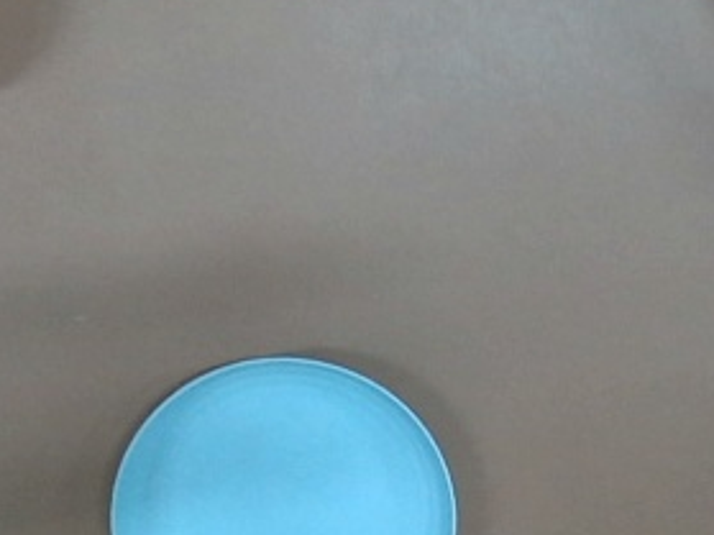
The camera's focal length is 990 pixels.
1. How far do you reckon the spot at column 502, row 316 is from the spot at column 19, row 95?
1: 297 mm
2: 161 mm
1
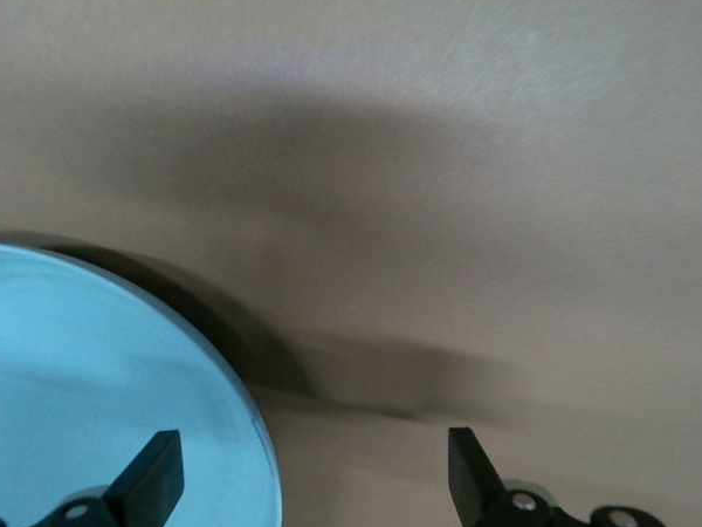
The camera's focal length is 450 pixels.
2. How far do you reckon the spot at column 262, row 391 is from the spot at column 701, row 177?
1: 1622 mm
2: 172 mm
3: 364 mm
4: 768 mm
2
